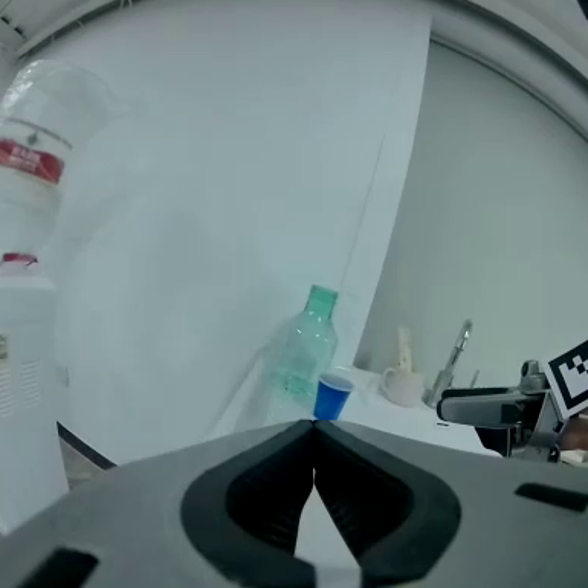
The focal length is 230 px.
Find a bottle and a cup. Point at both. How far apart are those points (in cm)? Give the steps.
Bottle: pixel (301, 358), depth ≈ 48.2 cm
Cup: pixel (403, 387), depth ≈ 54.7 cm
Offset in the image plane ≈ 27.4 cm
Depth offset = 54.7 − 48.2 = 6.5 cm
Total distance = √(offset in the image plane² + depth offset²) = √(27.4² + 6.5²) = 28.2 cm
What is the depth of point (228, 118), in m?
0.620
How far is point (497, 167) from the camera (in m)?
0.764
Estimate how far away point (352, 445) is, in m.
0.081
